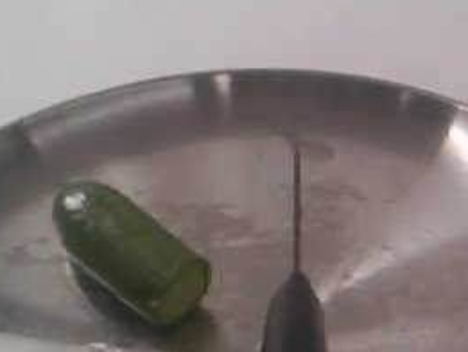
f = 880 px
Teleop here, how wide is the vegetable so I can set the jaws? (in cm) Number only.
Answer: 2.5
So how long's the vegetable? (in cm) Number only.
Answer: 5.6
